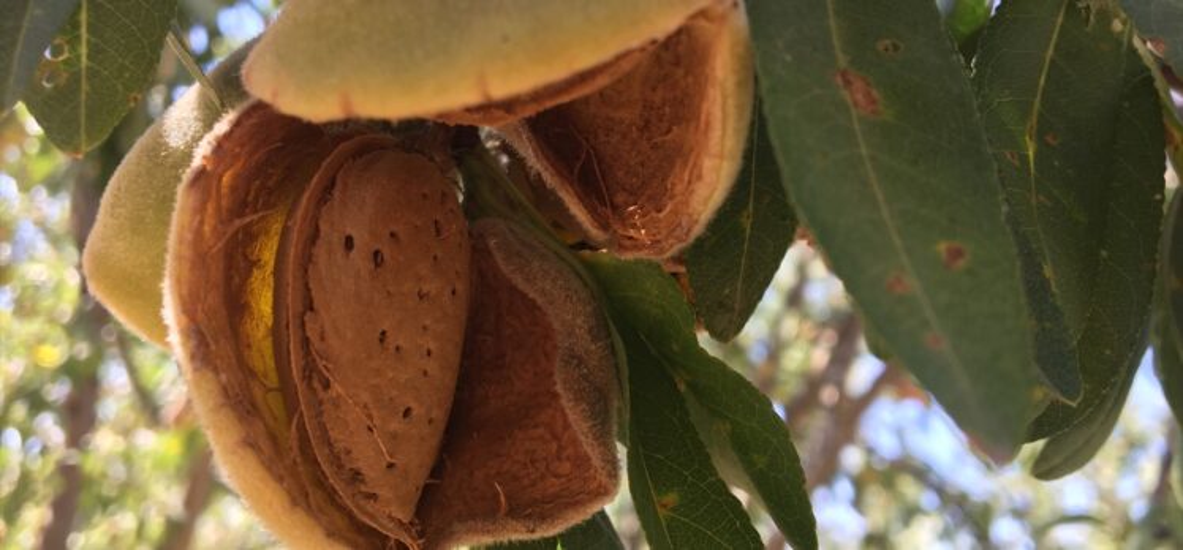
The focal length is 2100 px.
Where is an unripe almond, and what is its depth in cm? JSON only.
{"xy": [152, 203], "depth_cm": 19.0}
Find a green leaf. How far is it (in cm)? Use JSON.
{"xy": [742, 242], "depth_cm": 19.3}
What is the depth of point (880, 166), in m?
0.156
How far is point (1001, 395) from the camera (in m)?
0.146
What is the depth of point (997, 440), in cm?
14.4
